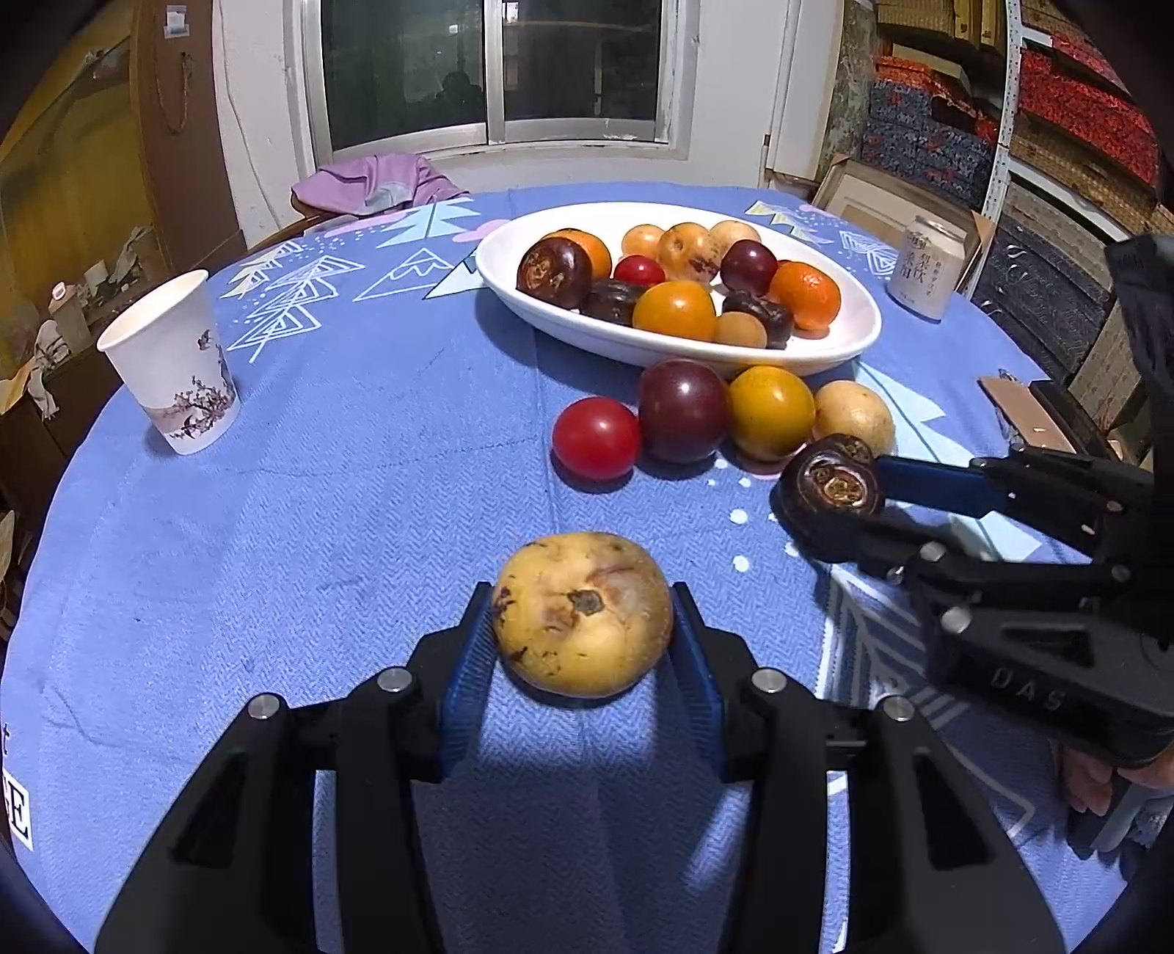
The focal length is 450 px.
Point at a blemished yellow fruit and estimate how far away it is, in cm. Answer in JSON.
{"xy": [580, 610], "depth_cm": 9.8}
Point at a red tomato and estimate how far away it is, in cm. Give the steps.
Position in the image: (596, 432)
Endpoints: (552, 439), (639, 439)
Size in pixels = 639 - 552 = 87 px
Actual size ≈ 3.0 cm
Depth = focal length · actual size / size in pixels = 450 · 3.0 / 87 = 15.5 cm
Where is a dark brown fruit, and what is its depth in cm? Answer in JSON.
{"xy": [556, 266], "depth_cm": 19.6}
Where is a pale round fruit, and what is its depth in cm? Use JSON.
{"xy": [845, 405], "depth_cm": 16.5}
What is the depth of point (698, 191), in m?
0.500
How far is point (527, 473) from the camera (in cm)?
17.1
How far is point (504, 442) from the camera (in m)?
0.182
